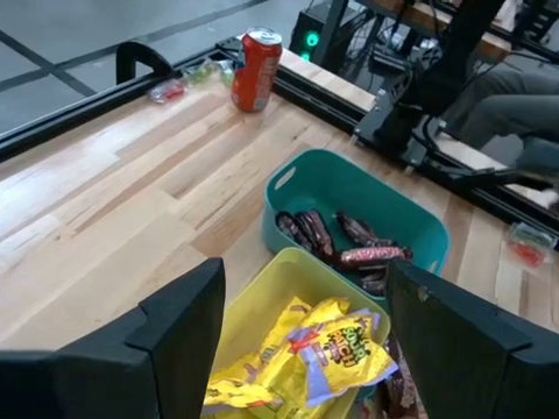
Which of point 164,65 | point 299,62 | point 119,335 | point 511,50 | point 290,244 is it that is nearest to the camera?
point 119,335

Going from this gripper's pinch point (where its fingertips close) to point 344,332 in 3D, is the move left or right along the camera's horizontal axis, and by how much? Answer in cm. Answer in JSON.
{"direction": "right", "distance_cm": 4.8}

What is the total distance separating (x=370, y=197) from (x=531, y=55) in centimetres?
145.8

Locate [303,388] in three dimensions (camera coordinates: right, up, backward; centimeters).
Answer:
(2.1, -15.8, -33.1)

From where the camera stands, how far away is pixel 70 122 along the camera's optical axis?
0.500 metres

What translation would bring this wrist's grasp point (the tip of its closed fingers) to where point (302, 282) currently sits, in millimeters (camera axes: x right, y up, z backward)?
(15, -56, -286)

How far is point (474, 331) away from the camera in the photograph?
0.067 meters

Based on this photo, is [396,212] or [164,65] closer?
[396,212]

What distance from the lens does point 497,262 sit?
0.559m

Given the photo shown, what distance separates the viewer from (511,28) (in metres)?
1.554

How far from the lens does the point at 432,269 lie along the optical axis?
421 mm

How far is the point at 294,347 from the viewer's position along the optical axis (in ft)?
1.124

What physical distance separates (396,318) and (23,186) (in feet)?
1.516

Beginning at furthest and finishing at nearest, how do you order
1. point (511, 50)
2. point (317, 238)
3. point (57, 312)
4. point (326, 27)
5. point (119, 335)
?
point (326, 27) > point (511, 50) > point (317, 238) > point (57, 312) > point (119, 335)

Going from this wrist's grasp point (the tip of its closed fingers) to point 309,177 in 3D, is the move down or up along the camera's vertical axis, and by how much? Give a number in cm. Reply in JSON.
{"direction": "up", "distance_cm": 6.3}

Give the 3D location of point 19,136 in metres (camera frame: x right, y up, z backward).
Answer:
(-0.315, 0.088, -0.450)

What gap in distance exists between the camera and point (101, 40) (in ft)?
7.629

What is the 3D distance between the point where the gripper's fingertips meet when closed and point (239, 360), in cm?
27.3

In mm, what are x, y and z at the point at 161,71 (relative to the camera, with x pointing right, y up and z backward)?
(-195, 227, -620)

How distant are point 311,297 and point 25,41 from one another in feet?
8.160

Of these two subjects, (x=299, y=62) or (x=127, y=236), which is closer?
(x=127, y=236)

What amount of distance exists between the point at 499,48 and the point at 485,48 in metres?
0.047

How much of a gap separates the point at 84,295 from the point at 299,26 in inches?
84.13

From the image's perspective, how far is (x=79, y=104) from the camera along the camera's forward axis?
0.517m

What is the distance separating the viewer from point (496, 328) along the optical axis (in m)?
0.066

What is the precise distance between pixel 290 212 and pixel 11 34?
244.2 cm

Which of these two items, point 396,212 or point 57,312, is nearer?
point 57,312
